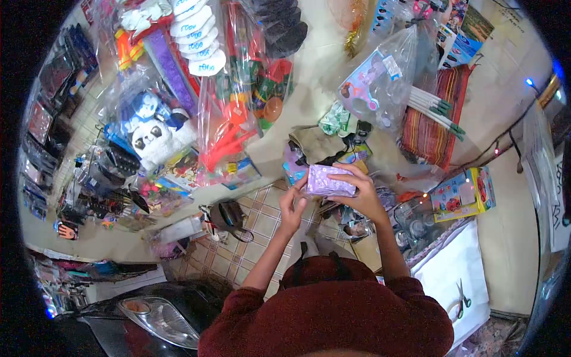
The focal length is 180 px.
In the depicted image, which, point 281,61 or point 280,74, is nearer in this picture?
point 281,61

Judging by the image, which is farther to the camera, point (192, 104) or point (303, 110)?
point (303, 110)

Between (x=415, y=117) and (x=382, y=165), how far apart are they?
0.50 m

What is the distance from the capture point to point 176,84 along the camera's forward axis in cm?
33.3

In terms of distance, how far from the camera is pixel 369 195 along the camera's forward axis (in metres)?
0.35

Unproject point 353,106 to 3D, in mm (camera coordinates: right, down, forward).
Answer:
(175, -221, 525)

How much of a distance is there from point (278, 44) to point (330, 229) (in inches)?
51.54

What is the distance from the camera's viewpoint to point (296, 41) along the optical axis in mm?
357

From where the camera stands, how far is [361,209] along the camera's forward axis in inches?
14.22

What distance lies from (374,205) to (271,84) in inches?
15.15

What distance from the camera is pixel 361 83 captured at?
446mm

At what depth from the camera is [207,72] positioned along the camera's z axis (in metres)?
0.30

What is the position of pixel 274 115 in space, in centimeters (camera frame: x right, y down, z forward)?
(-7.1, -18.7, 53.3)

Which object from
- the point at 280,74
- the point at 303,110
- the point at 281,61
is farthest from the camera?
the point at 303,110

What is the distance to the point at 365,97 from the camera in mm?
465

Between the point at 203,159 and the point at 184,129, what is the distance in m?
0.10

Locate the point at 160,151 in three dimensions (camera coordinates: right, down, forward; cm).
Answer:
(-37.6, -6.8, 39.3)

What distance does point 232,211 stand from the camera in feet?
4.46

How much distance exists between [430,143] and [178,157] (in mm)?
876

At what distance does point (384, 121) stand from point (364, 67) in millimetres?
171

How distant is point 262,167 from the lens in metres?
1.29

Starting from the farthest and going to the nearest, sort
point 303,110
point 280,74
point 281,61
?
point 303,110
point 280,74
point 281,61
